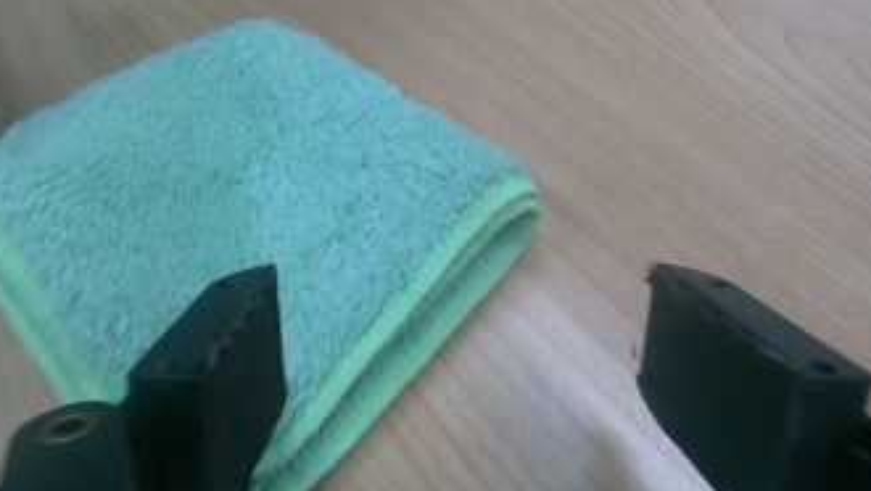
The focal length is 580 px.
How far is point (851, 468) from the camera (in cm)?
6.7
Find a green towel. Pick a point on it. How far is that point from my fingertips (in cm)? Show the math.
Where the fingertips would meet: pixel (458, 302), depth ≈ 11.2 cm
Green towel: pixel (241, 157), depth ≈ 17.0 cm
Ahead = object depth − fingertip depth = 17.0 − 11.2 = 5.8 cm
Right of the fingertips ≈ -6.0 cm
Down from the fingertips ≈ -4.0 cm
Total distance = √(ahead² + right² + down²) = √(5.8² + (-6.0)² + (-4.0)²) = 9.3 cm
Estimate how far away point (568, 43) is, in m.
0.20
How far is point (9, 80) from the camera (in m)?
0.25
